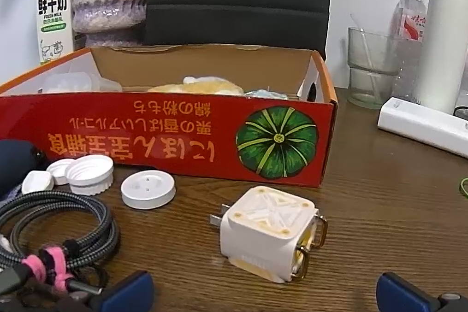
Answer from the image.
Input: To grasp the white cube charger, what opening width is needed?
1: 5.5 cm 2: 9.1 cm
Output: 1
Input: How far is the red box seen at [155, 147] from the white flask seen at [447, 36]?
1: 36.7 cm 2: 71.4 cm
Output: 1
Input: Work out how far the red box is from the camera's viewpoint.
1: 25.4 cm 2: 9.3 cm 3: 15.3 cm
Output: 1
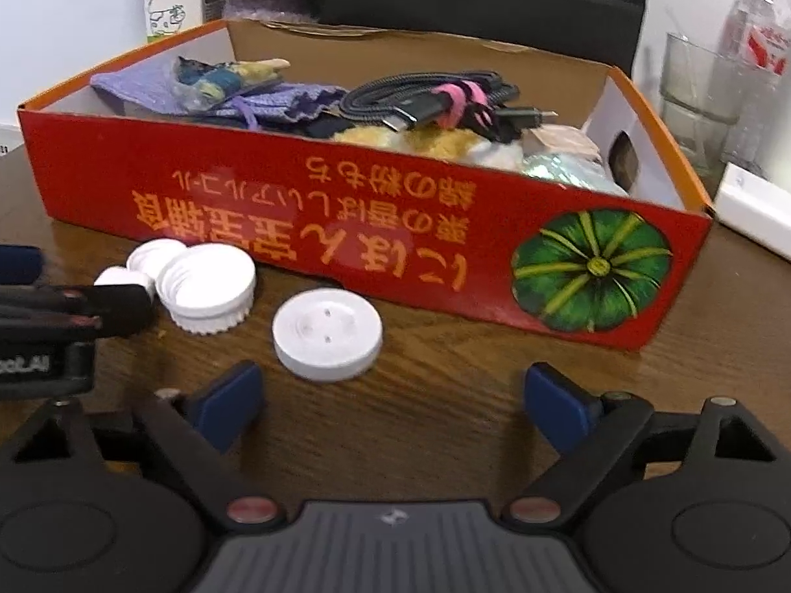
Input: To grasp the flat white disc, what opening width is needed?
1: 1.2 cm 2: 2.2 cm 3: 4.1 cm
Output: 3
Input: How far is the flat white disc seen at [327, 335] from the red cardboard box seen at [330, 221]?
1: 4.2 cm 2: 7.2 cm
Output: 1
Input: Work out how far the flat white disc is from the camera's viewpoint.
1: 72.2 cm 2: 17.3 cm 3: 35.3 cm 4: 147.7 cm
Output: 2
